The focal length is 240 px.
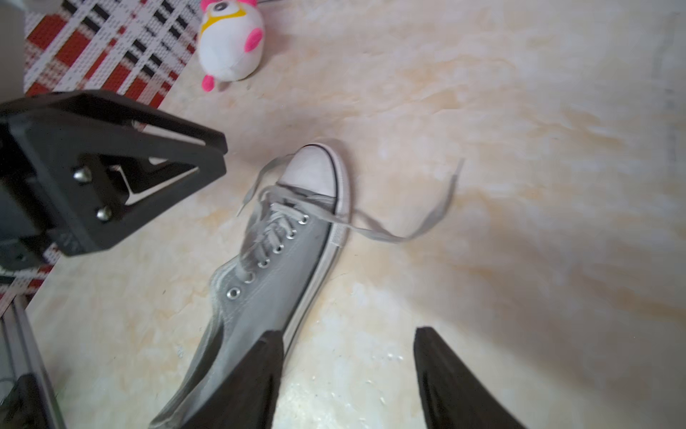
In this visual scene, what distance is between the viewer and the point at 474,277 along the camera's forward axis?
19.0cm

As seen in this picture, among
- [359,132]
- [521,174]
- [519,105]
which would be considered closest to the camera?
[521,174]

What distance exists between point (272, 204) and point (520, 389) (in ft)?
0.769

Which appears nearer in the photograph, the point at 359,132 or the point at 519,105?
the point at 519,105

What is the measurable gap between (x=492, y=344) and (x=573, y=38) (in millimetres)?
270

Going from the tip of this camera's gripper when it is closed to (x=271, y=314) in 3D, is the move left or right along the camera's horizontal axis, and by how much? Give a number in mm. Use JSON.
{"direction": "left", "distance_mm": 62}

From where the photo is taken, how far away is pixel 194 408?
0.170 metres

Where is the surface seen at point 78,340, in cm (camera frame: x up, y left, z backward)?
(-17.8, 39.1, -35.2)

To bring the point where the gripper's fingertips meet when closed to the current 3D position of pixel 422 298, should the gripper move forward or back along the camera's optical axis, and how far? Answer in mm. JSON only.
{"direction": "forward", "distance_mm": 103}

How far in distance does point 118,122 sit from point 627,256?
35.3cm

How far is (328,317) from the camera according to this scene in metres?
0.223

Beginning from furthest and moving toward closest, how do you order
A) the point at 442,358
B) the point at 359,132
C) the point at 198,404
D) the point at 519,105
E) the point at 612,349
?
the point at 359,132
the point at 519,105
the point at 198,404
the point at 612,349
the point at 442,358

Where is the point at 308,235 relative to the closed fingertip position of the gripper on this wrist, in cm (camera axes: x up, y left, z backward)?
(3.0, 3.3, -12.4)

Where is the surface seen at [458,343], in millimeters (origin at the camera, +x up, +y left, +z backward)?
(-92, -85, -179)

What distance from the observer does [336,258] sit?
0.238 metres

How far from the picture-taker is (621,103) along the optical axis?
192 mm

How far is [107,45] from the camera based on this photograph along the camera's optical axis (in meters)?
0.488

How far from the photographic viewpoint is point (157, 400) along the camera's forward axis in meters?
0.262

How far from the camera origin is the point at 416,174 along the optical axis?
0.784ft

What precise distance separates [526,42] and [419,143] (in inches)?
5.59

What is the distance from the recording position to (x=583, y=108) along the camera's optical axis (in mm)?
201

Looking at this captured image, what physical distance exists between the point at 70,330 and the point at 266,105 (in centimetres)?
44.2

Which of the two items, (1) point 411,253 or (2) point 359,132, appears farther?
(2) point 359,132

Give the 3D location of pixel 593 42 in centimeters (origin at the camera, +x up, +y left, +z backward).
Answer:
(14.3, -22.7, -21.7)

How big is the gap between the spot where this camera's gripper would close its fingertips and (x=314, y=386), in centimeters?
14.6

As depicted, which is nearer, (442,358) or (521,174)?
(442,358)

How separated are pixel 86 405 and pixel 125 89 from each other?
550 millimetres
